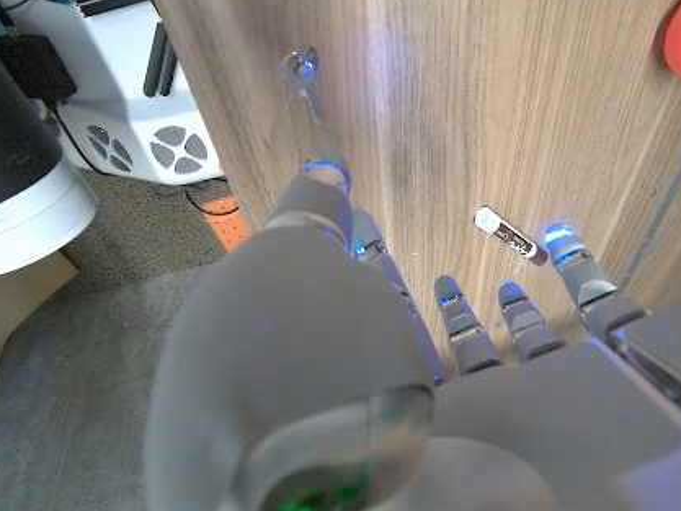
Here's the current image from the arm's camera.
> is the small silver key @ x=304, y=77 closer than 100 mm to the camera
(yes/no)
No.
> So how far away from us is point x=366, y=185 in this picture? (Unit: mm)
292 mm.
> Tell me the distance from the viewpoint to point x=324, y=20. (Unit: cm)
22.3 cm.
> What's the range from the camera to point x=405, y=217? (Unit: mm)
320 mm.
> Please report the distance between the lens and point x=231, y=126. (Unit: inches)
9.9 in.
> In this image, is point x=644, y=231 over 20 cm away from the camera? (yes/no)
Yes.
